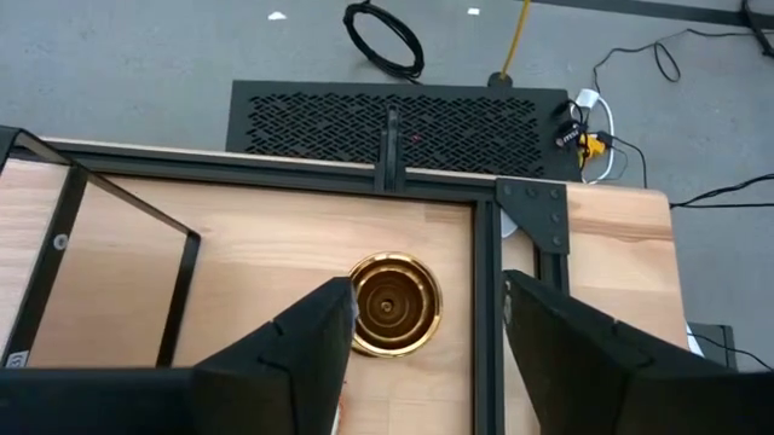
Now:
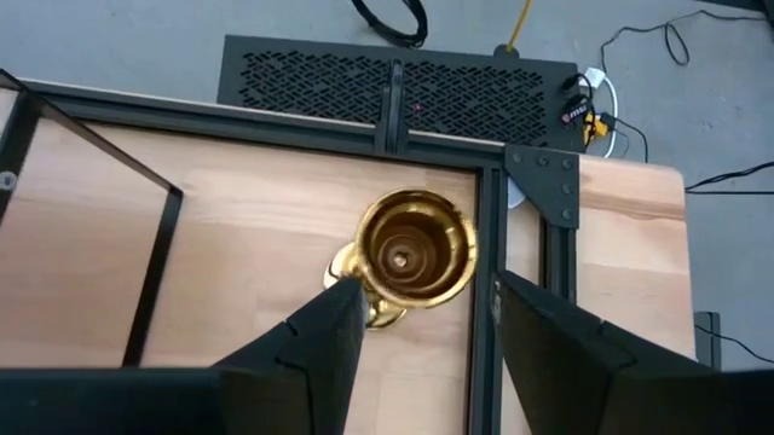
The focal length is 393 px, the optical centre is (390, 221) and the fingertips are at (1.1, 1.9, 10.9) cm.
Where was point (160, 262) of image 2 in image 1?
[181, 301]
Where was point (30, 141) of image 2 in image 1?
[78, 209]
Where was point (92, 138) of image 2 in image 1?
[119, 193]
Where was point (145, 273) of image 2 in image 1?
[168, 312]
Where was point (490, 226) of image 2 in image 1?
[486, 254]
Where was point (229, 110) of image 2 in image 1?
[239, 159]
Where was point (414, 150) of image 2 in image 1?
[411, 187]
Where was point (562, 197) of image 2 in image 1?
[552, 225]
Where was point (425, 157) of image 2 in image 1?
[422, 193]
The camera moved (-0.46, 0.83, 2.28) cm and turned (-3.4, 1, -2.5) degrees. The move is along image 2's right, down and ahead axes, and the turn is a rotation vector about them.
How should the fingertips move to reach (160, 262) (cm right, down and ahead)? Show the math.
Same point in image 1: (181, 301)
Lens distortion: small, but the parallax is too slight for a reliable depth
Estimated depth ≈ 28.4 cm
Right of the camera ≈ -16.8 cm
Down from the camera ≈ 3.0 cm
From the fingertips = (right, down, depth) - fingertips = (-16.8, 3.0, 28.4) - (1.1, 1.9, 10.9) = (-17.9, 1.1, 17.5) cm
Between the fingers? no
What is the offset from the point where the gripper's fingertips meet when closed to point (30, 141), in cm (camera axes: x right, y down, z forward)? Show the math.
Same point in image 1: (78, 209)
Lens distortion: small
Corrected for the turn = (78, 209) rotated by (3.4, -1, 2.5) degrees = (67, 171)
Parallax in x = 67 - 30 = 37 px
Pixels from centre = 67 - 390 = -323 px
Depth = (focal length × move right - pixels from centre × move ahead) / parallax = (393 × (-0.46) - (-323) × 2.28) / 37 = (-180.78 - (-736.44)) / 37 = 555.66 / 37 = 15.0 cm
Right of the camera ≈ -13.9 cm
Down from the camera ≈ -3.1 cm
From the fingertips = (right, down, depth) - fingertips = (-13.9, -3.1, 15.0) - (1.1, 1.9, 10.9) = (-15.0, -5.0, 4.1) cm
Between the fingers? no
